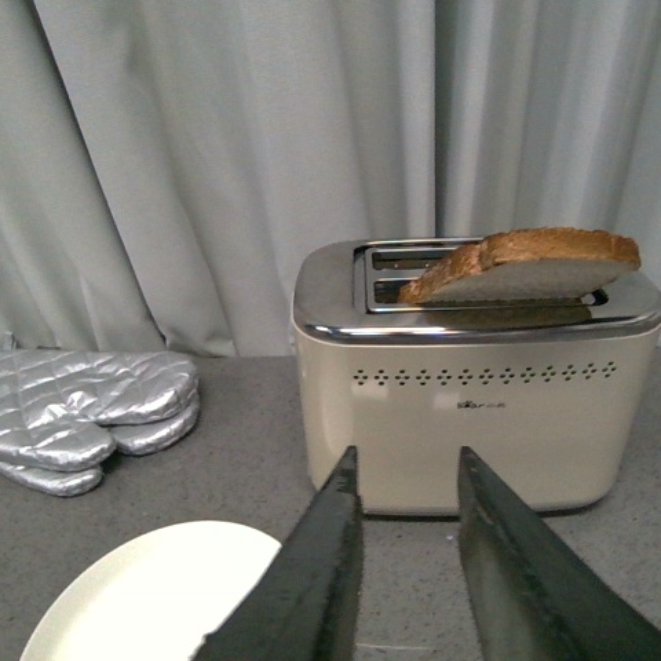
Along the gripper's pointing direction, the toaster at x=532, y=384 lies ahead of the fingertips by 0.216 m.
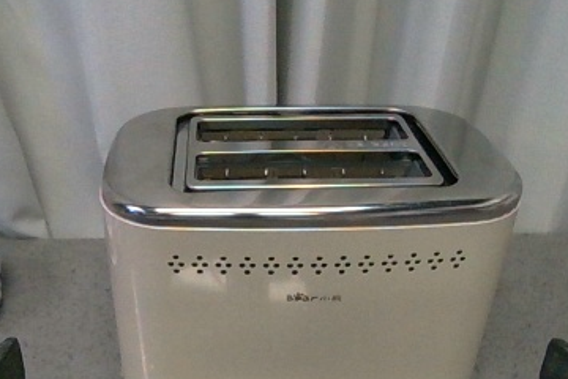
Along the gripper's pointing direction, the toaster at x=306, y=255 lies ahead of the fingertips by 0.214 m.
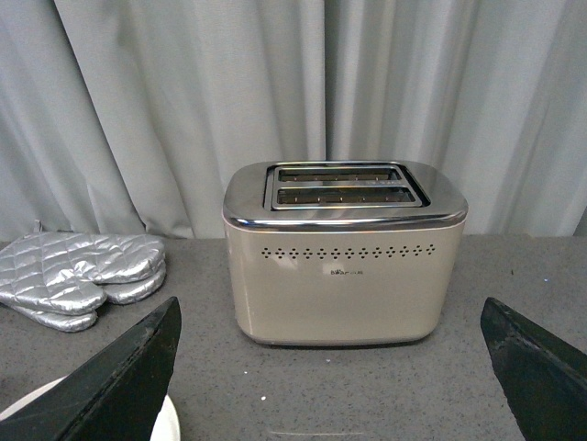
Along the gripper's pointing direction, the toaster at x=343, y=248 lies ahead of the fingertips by 0.214 m.
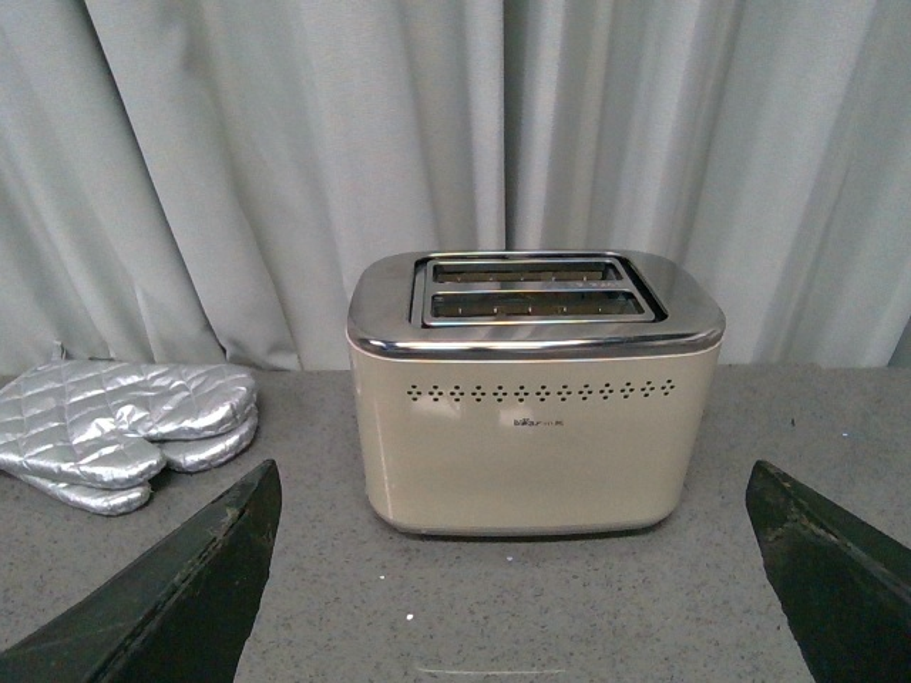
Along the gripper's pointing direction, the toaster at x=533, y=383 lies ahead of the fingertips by 0.214 m.
